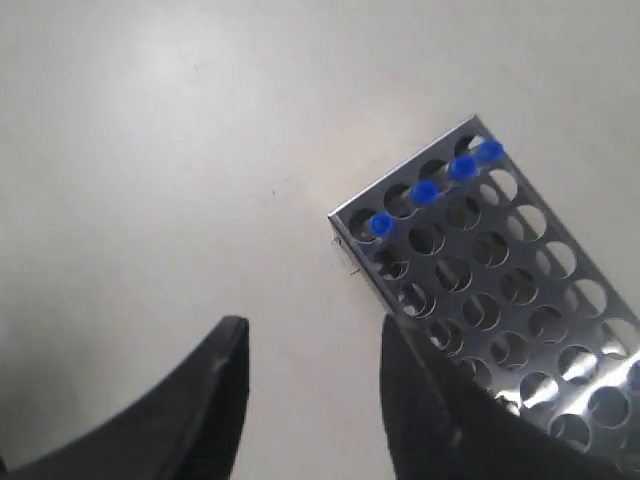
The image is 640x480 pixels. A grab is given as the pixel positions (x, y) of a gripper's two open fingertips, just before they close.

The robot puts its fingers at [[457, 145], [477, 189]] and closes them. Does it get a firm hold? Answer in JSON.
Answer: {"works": true}

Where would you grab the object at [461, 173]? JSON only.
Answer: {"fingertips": [[451, 140], [482, 195]]}

